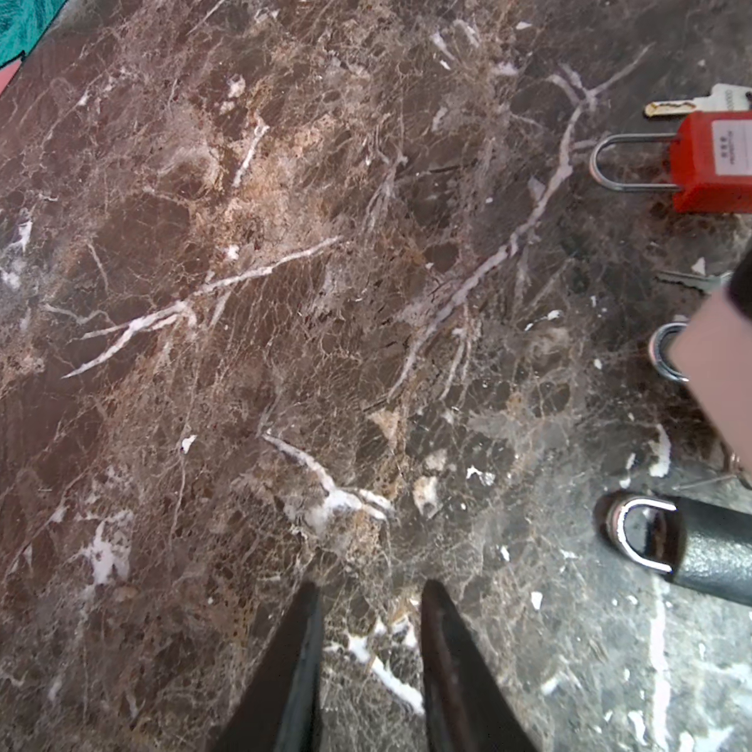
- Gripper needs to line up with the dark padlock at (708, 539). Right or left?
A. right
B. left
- A.
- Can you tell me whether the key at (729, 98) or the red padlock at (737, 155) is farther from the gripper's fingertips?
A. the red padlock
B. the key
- B.
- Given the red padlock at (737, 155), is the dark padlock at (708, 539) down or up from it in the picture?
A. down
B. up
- A.
